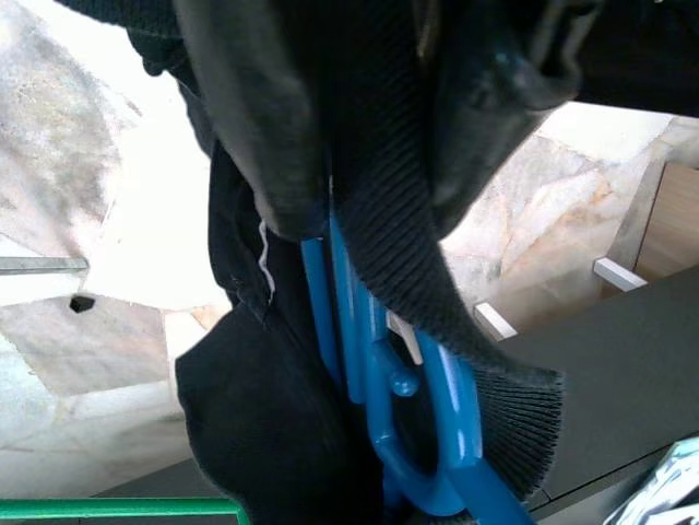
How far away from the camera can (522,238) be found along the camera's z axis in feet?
3.695

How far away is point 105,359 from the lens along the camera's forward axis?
90.5cm

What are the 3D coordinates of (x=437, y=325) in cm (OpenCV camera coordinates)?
(1.4, 0.8, 6.8)

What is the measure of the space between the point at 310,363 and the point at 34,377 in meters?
0.995

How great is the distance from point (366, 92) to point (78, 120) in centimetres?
78.0

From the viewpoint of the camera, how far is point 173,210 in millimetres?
795

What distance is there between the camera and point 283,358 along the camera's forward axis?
134 mm

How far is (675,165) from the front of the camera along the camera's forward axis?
46.27 inches

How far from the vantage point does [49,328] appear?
83.6 cm

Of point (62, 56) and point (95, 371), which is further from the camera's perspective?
point (95, 371)

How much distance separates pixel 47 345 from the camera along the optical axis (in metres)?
0.851

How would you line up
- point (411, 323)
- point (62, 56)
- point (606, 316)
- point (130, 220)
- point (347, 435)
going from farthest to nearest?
1. point (606, 316)
2. point (130, 220)
3. point (62, 56)
4. point (347, 435)
5. point (411, 323)

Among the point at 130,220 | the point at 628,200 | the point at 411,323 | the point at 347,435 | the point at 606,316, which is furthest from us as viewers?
the point at 628,200

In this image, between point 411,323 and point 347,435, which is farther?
point 347,435

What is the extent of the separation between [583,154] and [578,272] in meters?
0.380

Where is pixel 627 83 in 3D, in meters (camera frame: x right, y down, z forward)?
(0.058, -0.039, 0.090)

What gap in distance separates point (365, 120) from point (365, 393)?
2.78 inches

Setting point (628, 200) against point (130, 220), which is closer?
point (130, 220)

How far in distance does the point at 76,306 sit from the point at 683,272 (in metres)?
1.362

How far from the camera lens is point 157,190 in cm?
76.8

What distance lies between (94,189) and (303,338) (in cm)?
75.2

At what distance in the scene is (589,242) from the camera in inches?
48.13

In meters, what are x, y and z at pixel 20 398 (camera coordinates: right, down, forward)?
(-0.679, 0.263, 0.887)
